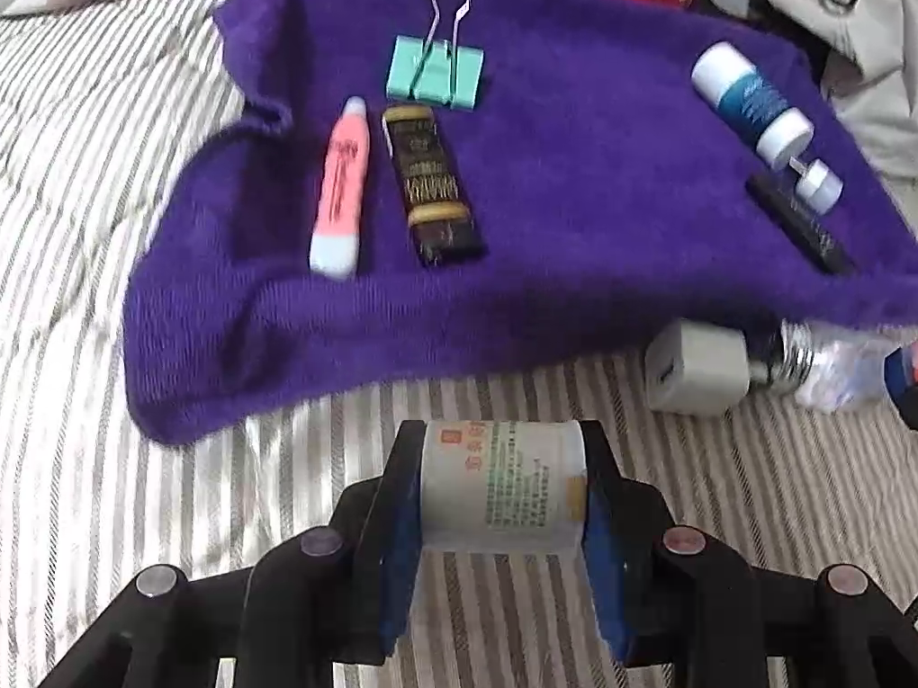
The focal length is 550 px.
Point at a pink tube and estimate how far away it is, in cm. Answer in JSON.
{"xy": [340, 185], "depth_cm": 19.2}
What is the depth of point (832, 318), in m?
0.217
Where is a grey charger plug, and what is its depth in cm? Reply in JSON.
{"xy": [694, 367], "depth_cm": 17.5}
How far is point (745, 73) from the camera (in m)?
0.280
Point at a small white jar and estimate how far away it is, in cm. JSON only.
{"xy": [502, 486], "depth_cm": 9.7}
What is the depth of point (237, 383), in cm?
14.3
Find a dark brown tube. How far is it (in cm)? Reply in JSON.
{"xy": [433, 185], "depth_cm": 20.5}
